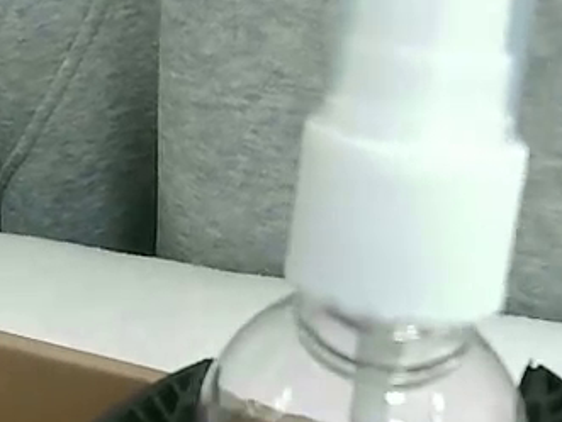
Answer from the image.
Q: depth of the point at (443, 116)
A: 3.5 inches
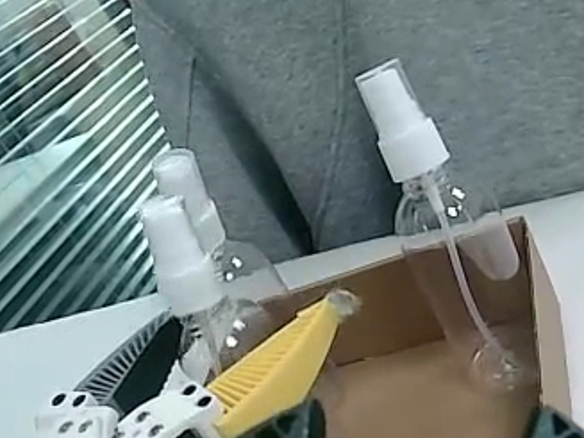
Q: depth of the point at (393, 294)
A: 15.3 inches
